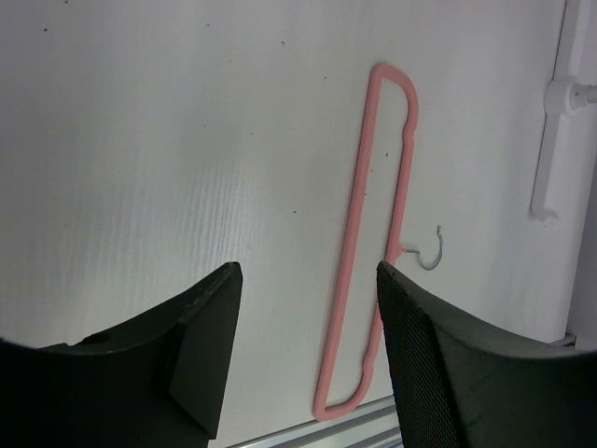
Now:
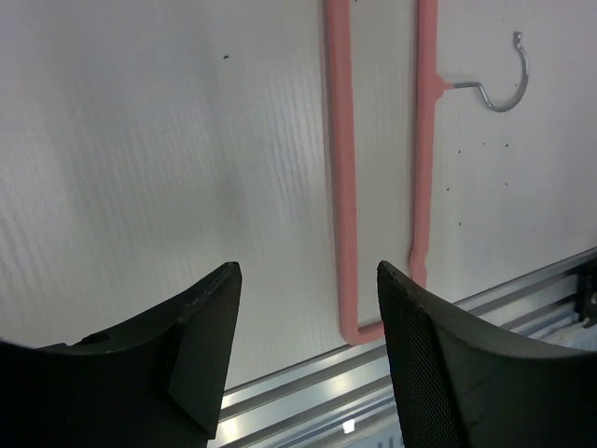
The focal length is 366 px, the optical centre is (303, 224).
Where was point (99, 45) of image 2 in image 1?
[236, 193]
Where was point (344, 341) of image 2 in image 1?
[313, 417]
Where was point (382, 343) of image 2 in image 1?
[337, 423]
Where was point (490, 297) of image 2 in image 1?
hidden
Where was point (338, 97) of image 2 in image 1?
[348, 246]
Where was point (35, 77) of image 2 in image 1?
[197, 203]
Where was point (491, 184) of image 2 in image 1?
hidden
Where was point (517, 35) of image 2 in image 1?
[439, 227]
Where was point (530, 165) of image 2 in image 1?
hidden
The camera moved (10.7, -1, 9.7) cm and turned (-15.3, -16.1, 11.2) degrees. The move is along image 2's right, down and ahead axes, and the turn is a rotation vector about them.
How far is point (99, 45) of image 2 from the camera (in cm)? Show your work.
In image 1: (236, 193)
Lens distortion: small
With the camera's turn undone = (236, 193) rotated by (15.3, 16.1, -11.2) degrees = (324, 95)
Shift in x = 324 − 99 = 225 px
Pixels from centre = 324 − 303 = 21 px
Depth = (focal length × move right − pixels from centre × move ahead) / shift = (366 × 10.7 − 21 × 9.7) / 225 = (3916.2 − 203.7) / 225 = 3712.5 / 225 = 16.5 cm
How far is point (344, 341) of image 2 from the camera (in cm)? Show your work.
In image 1: (313, 417)
Lens distortion: small
With the camera's turn undone = (313, 417) rotated by (15.3, 16.1, -11.2) degrees = (441, 298)
Shift in x = 441 − 344 = 97 px
Pixels from centre = 441 − 303 = 138 px
Depth = (focal length × move right − pixels from centre × move ahead) / shift = (366 × 10.7 − 138 × 9.7) / 97 = (3916.2 − 1338.6) / 97 = 2577.6 / 97 = 26.6 cm
